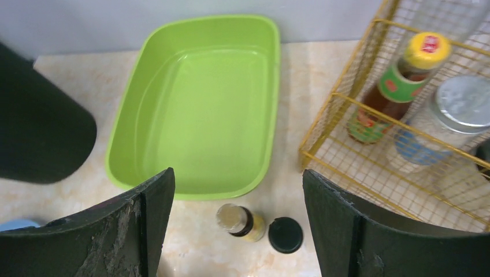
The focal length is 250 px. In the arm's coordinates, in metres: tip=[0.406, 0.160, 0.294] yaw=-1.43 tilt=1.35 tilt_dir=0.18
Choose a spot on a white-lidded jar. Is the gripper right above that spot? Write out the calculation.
White-lidded jar: at (451, 118)
Spot straight below the gripper: (269, 222)
Error right in the image ~ 0.181 m
Error up in the image ~ 0.071 m
Image right, in the arm's axes = (cos(yaw), sin(yaw)) = (cos(-1.43), sin(-1.43)) = (0.140, -0.990)
Image up, in the arm's axes = (-sin(yaw), cos(yaw)) = (0.990, 0.140)
Move = error right * image right + error up * image up = 0.181 * (0.140, -0.990) + 0.071 * (0.990, 0.140) = (0.096, -0.169) m
Target = tip + move = (0.406, 0.160) + (0.096, -0.169) = (0.502, -0.009) m
Length of the move = sqrt(0.096**2 + (-0.169)**2) = 0.194 m
Lined up (within 0.02 m)? 0.194 >= 0.02, so no
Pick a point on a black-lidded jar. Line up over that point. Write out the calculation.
Black-lidded jar: at (240, 221)
Spot straight below the gripper: (269, 222)
Error right in the image ~ -0.025 m
Error up in the image ~ -0.007 m
Image right, in the arm's axes = (cos(yaw), sin(yaw)) = (cos(-1.43), sin(-1.43)) = (0.140, -0.990)
Image up, in the arm's axes = (-sin(yaw), cos(yaw)) = (0.990, 0.140)
Move = error right * image right + error up * image up = -0.025 * (0.140, -0.990) + (-0.007) * (0.990, 0.140) = (-0.010, 0.024) m
Target = tip + move = (0.406, 0.160) + (-0.010, 0.024) = (0.396, 0.184) m
Length of the move = sqrt((-0.010)**2 + 0.024**2) = 0.026 m
Lined up already (within 0.02 m)? 0.026 >= 0.02, so no
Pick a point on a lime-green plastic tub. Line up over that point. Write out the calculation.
Lime-green plastic tub: at (195, 125)
Spot straight below the gripper: (269, 222)
Error right in the image ~ -0.147 m
Error up in the image ~ 0.203 m
Image right, in the arm's axes = (cos(yaw), sin(yaw)) = (cos(-1.43), sin(-1.43)) = (0.140, -0.990)
Image up, in the arm's axes = (-sin(yaw), cos(yaw)) = (0.990, 0.140)
Move = error right * image right + error up * image up = -0.147 * (0.140, -0.990) + 0.203 * (0.990, 0.140) = (0.180, 0.174) m
Target = tip + move = (0.406, 0.160) + (0.180, 0.174) = (0.586, 0.334) m
Length of the move = sqrt(0.180**2 + 0.174**2) = 0.250 m
Lined up already (within 0.02 m)? 0.250 >= 0.02, so no
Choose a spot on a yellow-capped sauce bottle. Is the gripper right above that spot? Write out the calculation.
Yellow-capped sauce bottle: at (390, 96)
Spot straight below the gripper: (269, 222)
Error right in the image ~ 0.142 m
Error up in the image ~ 0.112 m
Image right, in the arm's axes = (cos(yaw), sin(yaw)) = (cos(-1.43), sin(-1.43)) = (0.140, -0.990)
Image up, in the arm's axes = (-sin(yaw), cos(yaw)) = (0.990, 0.140)
Move = error right * image right + error up * image up = 0.142 * (0.140, -0.990) + 0.112 * (0.990, 0.140) = (0.131, -0.125) m
Target = tip + move = (0.406, 0.160) + (0.131, -0.125) = (0.537, 0.035) m
Length of the move = sqrt(0.131**2 + (-0.125)**2) = 0.181 m
Lined up (within 0.02 m)? 0.181 >= 0.02, so no
